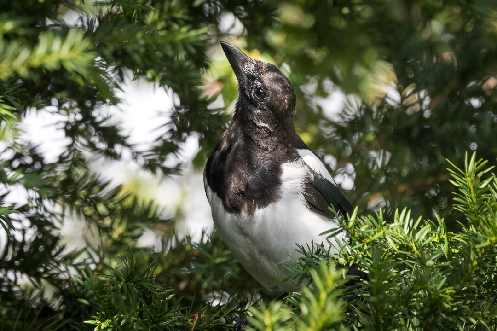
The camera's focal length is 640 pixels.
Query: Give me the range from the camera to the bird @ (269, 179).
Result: approx. 0.444 meters
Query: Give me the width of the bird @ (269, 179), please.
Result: approx. 0.088 meters
